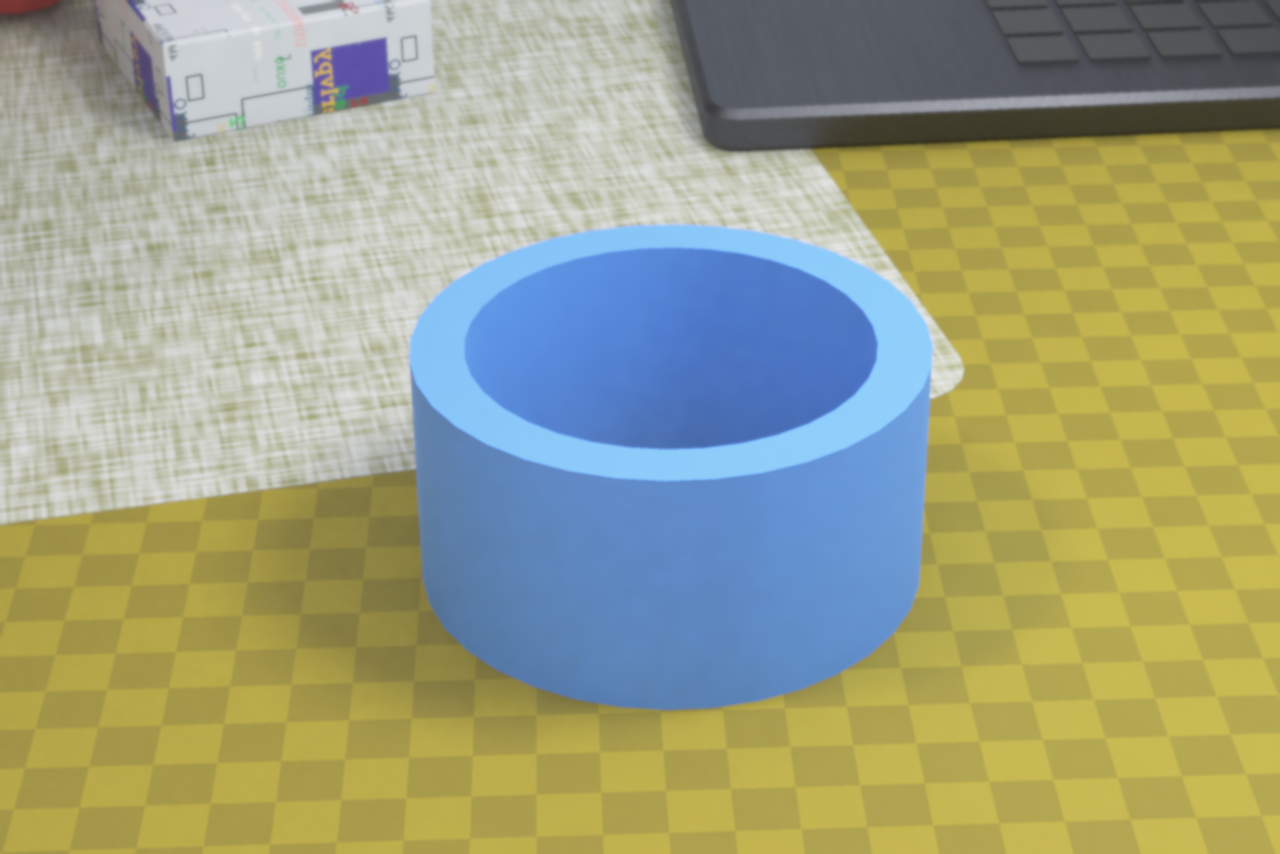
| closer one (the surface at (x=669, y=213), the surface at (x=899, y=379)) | the surface at (x=899, y=379) |
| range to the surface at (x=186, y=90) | 65.9 cm |
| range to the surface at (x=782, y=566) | 44.7 cm |
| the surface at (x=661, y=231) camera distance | 51.3 cm |
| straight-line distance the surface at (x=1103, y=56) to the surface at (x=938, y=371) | 15.4 cm |
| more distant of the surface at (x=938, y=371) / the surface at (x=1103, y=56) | the surface at (x=1103, y=56) |
